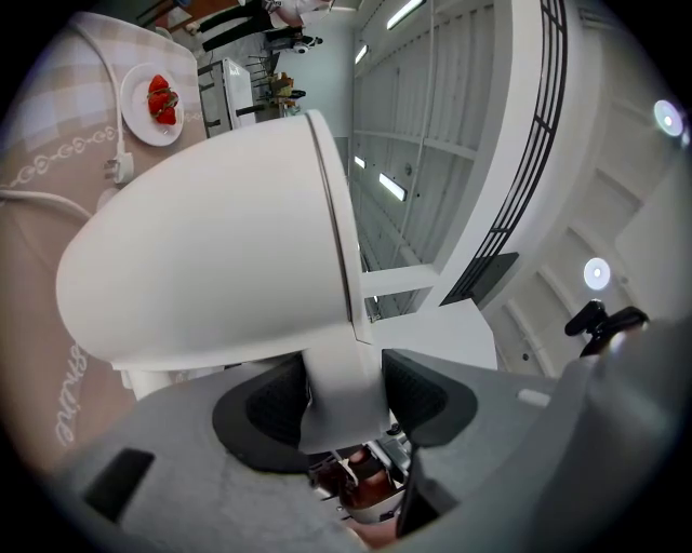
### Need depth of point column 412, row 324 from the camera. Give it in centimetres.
261.9

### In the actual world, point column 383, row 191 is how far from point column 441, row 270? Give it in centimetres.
286.3

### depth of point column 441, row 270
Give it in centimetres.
195.3

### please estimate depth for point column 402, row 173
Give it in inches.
111.2

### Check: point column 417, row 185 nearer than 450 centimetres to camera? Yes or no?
yes

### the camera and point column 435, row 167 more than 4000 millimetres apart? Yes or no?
no

